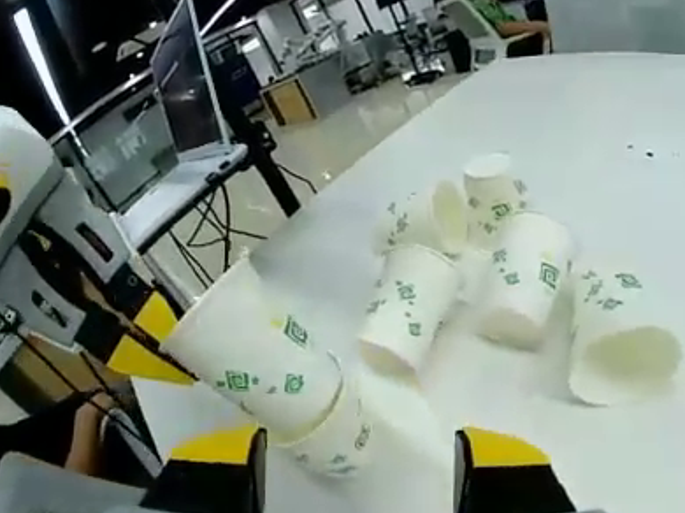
depth to the loose cups @ (496, 262): 24.8cm
pixel (431, 294) camera distance: 26.6cm
viewer distance to pixel (83, 443): 53.6cm
camera range to pixel (464, 271): 33.6cm
further back: pixel (276, 361) or pixel (350, 139): pixel (350, 139)
pixel (222, 28) depth from viewpoint: 496.0cm
pixel (169, 208) observed depth: 44.9cm
